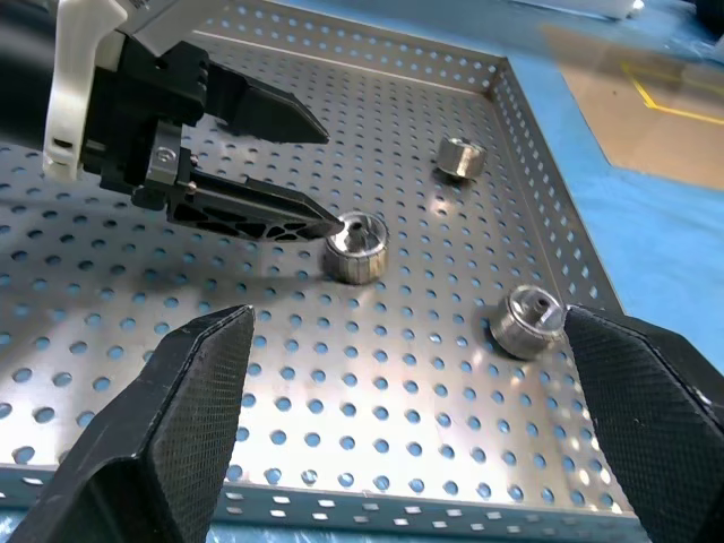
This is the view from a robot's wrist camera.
- the point at [371, 493] camera range (millimetres): 165
- camera-nearest of the point at [138, 83] and the point at [295, 44]: point at [138, 83]
- measured depth of the point at [396, 406] (millimetres): 203
- depth to the point at [43, 353] (millimetres): 185
- the point at [568, 87] depth from viewpoint (millimetres): 501
